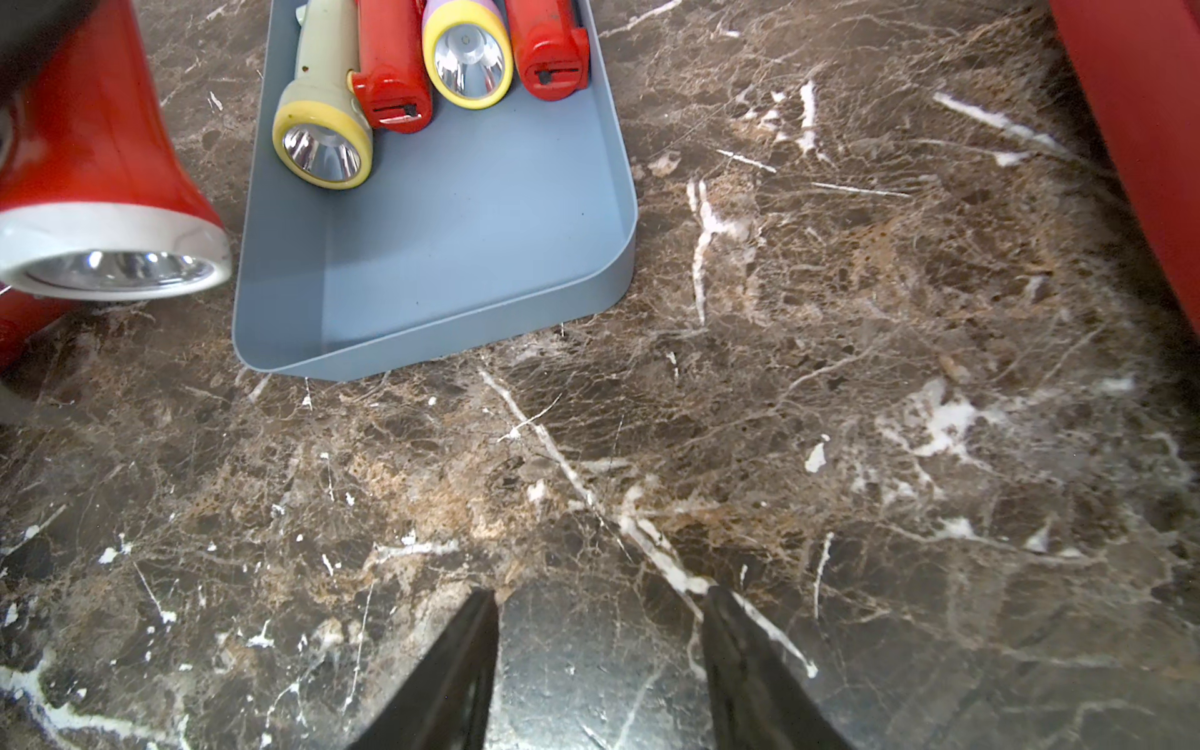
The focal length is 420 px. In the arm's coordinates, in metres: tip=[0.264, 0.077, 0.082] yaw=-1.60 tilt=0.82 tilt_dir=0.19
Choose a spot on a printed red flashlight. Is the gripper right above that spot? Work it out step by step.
Printed red flashlight: at (552, 50)
Spot straight below the gripper: (642, 578)
Error right in the picture ≈ -0.034 m
Error up in the picture ≈ 0.225 m
Picture right, in the arm's axes = (cos(yaw), sin(yaw)) = (cos(-1.60), sin(-1.60)) = (-0.029, -1.000)
Picture up, in the arm's axes = (-sin(yaw), cos(yaw)) = (1.000, -0.029)
Move = error right × picture right + error up × picture up = -0.034 × (-0.029, -1.000) + 0.225 × (1.000, -0.029) = (0.226, 0.027) m
Target = tip + move = (0.264, 0.077) + (0.226, 0.027) = (0.490, 0.104) m
Length of the move = √(0.226² + 0.027²) = 0.228 m
Lined up (within 0.02 m)? 0.228 ≥ 0.02, so no
